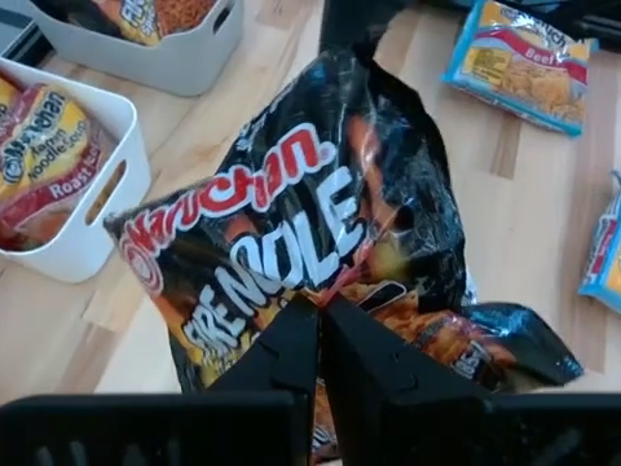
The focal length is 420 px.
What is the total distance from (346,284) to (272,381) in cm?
4.9

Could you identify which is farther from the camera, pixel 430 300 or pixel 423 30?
pixel 423 30

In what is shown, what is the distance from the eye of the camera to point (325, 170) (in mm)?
106

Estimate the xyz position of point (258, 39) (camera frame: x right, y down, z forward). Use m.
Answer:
(-0.059, -0.215, 0.464)

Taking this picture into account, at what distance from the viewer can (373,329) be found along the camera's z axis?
0.266 ft

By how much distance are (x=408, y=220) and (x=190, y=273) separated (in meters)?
0.061

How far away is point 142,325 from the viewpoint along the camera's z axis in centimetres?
31.5

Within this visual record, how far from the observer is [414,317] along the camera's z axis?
120mm

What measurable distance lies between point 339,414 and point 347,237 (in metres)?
0.041

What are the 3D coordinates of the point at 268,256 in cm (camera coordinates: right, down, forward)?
(-1.1, 0.6, 10.6)

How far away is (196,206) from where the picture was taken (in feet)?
0.375

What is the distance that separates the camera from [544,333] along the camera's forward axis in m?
0.124

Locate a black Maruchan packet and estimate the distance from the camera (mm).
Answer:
(305, 240), 104 mm

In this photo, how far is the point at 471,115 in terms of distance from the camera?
1.453ft

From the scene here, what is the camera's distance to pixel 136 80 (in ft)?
1.358

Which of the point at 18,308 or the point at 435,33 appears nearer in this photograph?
the point at 18,308

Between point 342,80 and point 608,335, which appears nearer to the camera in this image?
point 342,80

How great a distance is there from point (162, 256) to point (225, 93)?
13.55 inches
